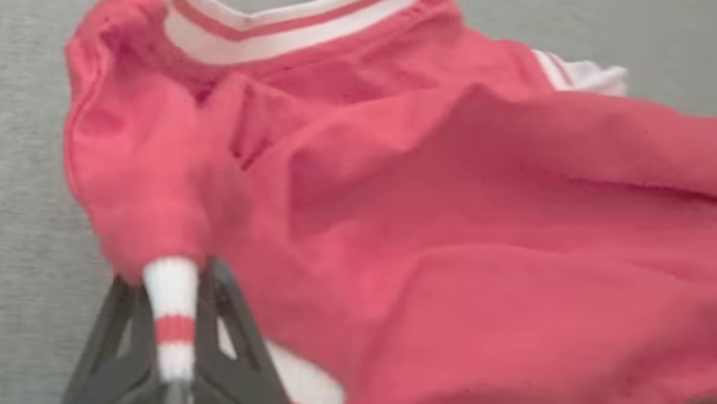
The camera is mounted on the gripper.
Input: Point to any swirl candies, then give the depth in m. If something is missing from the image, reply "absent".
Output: absent
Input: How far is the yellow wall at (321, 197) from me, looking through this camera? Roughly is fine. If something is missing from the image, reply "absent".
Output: absent
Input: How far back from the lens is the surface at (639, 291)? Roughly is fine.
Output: 0.20 m.
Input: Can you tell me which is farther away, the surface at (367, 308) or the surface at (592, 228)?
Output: The surface at (592, 228).
